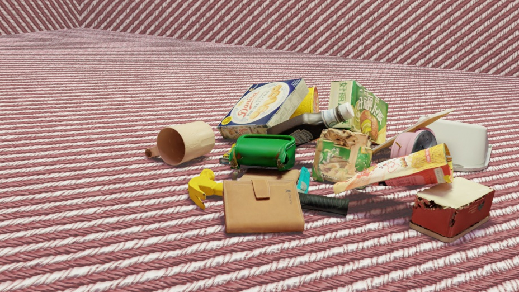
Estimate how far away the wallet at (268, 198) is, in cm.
87.2
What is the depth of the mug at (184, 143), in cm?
114.0
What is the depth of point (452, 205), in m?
0.885
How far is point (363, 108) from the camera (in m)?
1.216
